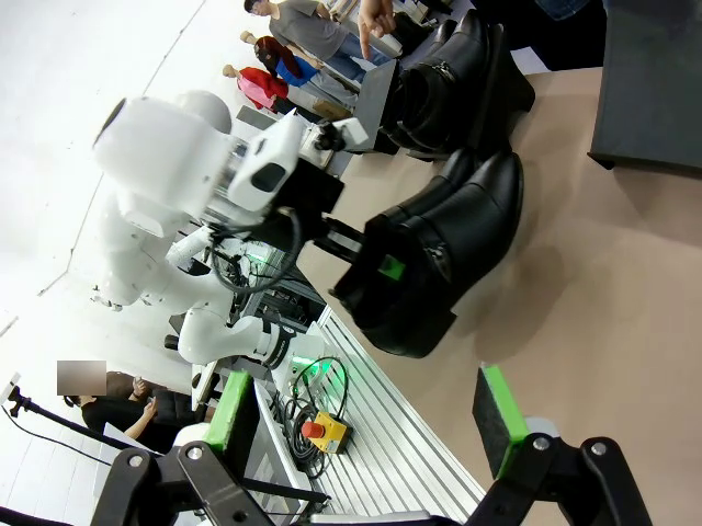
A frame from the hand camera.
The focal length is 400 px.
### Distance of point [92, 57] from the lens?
It's about 258.9 cm away.

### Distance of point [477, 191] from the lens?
It's about 42.4 cm away.

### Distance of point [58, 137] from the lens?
It's about 269.8 cm away.

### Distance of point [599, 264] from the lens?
It's about 38.6 cm away.

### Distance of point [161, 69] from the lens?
It's about 288.8 cm away.

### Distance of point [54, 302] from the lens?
It's about 289.1 cm away.

